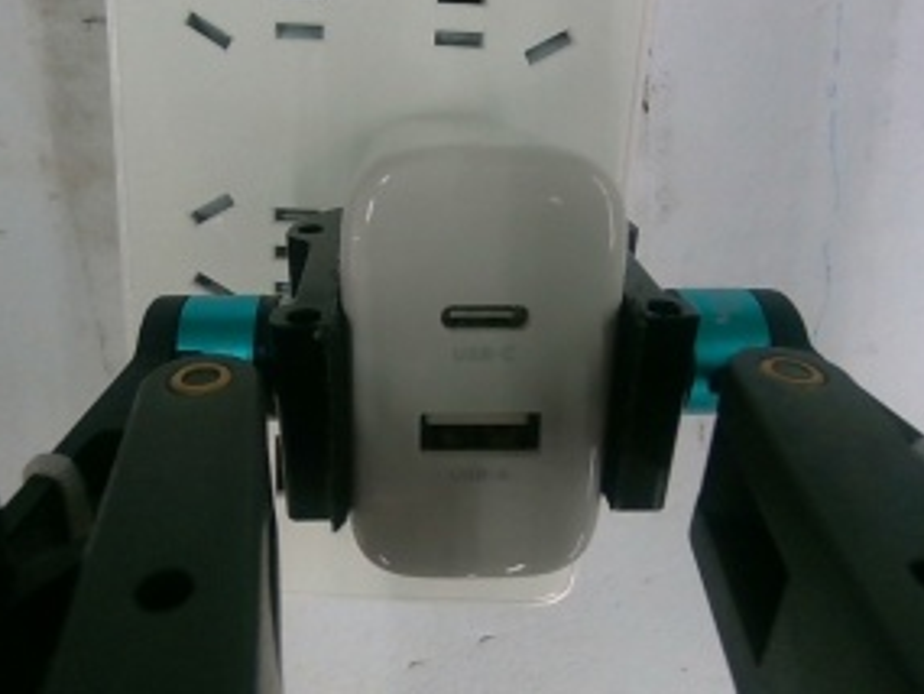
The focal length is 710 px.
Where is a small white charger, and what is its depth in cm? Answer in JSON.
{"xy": [481, 222], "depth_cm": 7.8}
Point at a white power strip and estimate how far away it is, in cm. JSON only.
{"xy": [309, 27], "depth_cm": 11.1}
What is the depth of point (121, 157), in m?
0.117
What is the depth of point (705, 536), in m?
0.078
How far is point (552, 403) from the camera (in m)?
0.084
